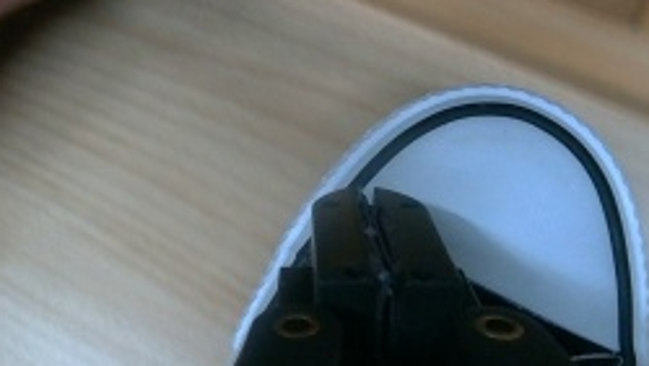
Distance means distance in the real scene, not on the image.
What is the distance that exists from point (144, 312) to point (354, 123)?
0.087m

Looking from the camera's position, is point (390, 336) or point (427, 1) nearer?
point (390, 336)

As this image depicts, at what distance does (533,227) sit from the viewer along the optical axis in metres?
0.139

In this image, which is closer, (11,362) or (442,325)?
(442,325)

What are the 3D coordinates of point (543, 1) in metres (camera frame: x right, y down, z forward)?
(0.068, -0.057, 0.181)

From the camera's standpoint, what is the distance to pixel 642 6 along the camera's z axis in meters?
0.179

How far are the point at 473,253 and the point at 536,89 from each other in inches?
2.76

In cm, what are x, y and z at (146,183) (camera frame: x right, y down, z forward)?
(-5.7, 0.0, 18.0)

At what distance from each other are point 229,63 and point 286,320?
13.4cm

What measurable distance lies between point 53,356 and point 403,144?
120mm

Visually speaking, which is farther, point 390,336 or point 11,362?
point 11,362

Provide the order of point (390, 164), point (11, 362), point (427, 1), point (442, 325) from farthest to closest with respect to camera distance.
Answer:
1. point (427, 1)
2. point (11, 362)
3. point (390, 164)
4. point (442, 325)

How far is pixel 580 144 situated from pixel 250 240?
0.311 feet

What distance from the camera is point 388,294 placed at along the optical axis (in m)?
0.080

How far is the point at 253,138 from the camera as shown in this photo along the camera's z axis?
0.598 feet

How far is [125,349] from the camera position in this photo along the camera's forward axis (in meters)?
0.163

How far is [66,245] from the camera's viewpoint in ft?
0.573

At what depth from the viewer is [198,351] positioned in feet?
0.529

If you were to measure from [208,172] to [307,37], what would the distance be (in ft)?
0.186

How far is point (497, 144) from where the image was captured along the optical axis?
0.141m

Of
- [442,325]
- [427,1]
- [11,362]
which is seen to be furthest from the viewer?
[427,1]

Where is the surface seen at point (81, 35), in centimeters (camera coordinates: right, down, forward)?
(-8.6, -5.2, 20.0)

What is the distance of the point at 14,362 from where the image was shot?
0.163 metres
